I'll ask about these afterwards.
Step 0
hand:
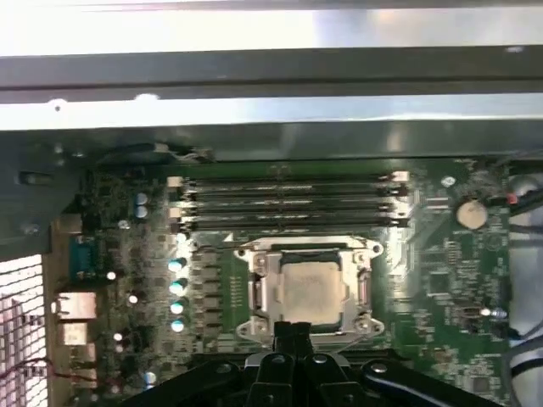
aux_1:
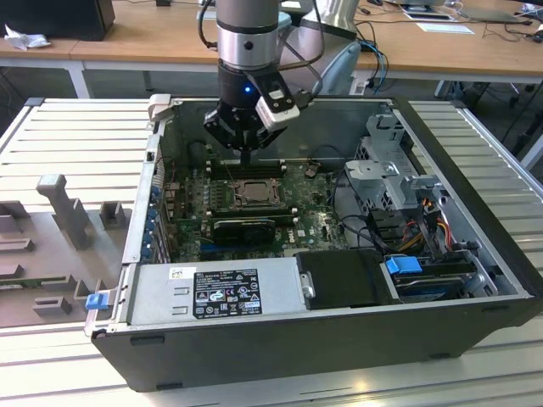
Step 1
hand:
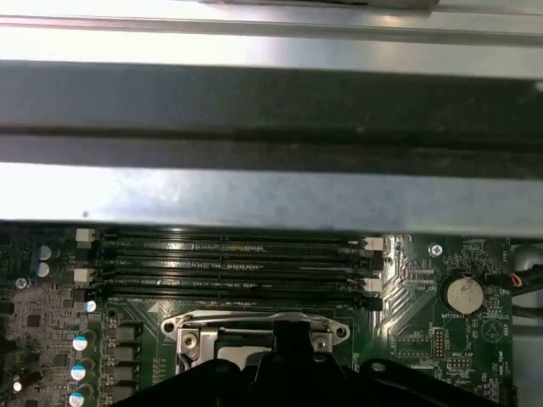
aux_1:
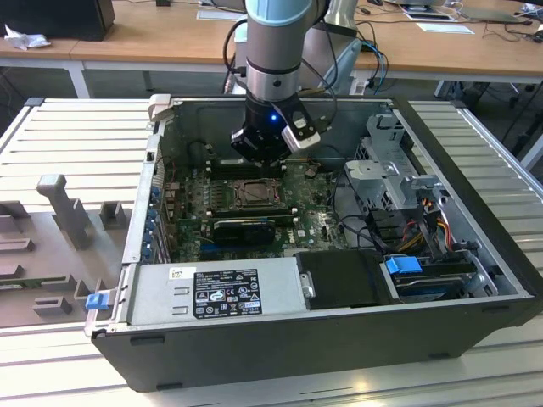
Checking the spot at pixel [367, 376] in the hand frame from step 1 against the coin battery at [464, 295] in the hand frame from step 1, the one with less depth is the spot at pixel [367, 376] in the hand frame from step 1.
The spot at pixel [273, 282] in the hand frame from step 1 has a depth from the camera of 18.3 centimetres.
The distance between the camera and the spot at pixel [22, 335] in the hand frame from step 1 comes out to 18.1 centimetres.
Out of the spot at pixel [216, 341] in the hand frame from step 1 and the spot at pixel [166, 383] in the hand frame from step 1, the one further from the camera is the spot at pixel [216, 341] in the hand frame from step 1.
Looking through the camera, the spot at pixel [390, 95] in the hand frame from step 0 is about 8.6 centimetres away.
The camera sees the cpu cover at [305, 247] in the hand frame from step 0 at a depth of 23.3 centimetres.
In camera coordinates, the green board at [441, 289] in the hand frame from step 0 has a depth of 23.6 centimetres.
